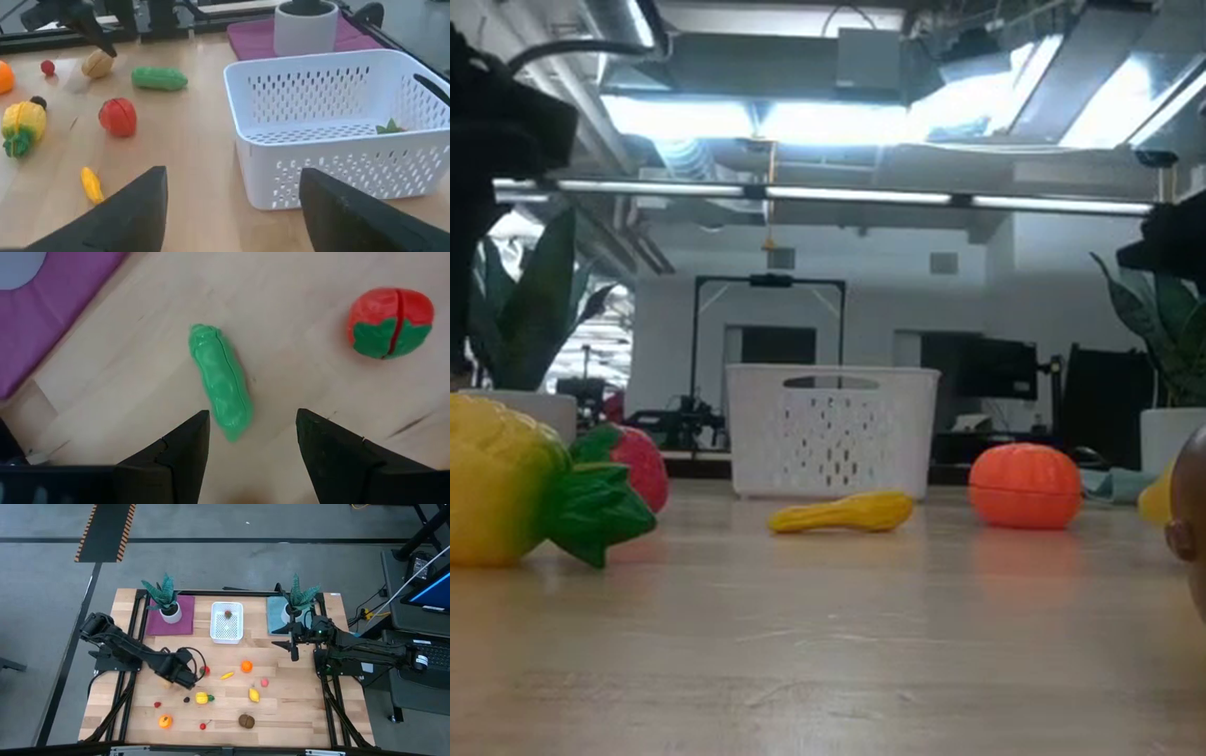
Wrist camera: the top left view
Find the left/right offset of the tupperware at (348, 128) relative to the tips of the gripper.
16.2cm right.

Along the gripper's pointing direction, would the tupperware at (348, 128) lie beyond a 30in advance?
No.

